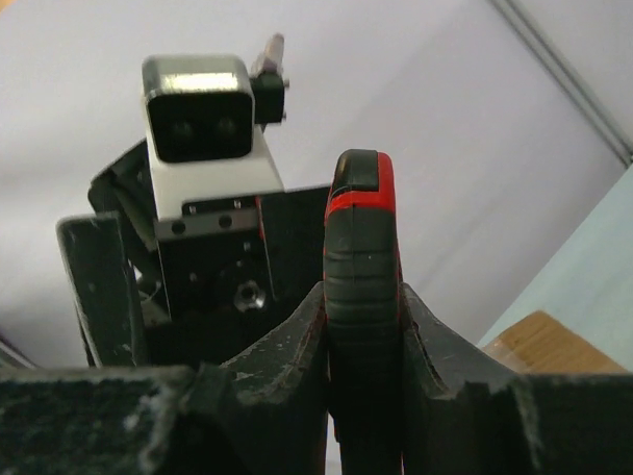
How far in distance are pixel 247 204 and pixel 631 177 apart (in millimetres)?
832

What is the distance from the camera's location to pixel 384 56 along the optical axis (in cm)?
79.7

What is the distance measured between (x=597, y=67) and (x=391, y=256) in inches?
34.23

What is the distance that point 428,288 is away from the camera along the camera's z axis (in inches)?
32.94

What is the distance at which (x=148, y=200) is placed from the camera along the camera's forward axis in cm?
25.9

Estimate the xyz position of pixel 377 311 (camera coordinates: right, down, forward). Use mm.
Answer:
(13, 16, 97)

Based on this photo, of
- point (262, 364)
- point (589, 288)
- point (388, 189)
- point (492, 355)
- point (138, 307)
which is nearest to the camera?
point (262, 364)

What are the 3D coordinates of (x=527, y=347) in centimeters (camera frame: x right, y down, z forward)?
(17.0, 8.9, 34.4)

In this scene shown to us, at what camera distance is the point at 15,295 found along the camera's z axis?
77.1cm

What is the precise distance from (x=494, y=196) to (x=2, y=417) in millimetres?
886

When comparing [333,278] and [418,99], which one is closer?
[333,278]

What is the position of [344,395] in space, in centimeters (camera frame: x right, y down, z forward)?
(0.6, 3.6, 10.1)

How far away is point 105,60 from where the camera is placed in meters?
0.76

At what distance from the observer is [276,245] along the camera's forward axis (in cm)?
20.6

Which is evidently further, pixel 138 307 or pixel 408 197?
pixel 408 197

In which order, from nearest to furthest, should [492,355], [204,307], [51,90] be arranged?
[204,307] → [492,355] → [51,90]

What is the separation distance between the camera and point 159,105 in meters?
0.19

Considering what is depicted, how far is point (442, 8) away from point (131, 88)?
0.56 m

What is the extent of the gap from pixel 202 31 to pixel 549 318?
697mm

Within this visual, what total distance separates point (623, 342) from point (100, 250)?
60.3 cm

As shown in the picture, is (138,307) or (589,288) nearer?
(138,307)

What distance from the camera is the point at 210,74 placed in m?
0.19

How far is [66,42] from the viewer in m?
0.75
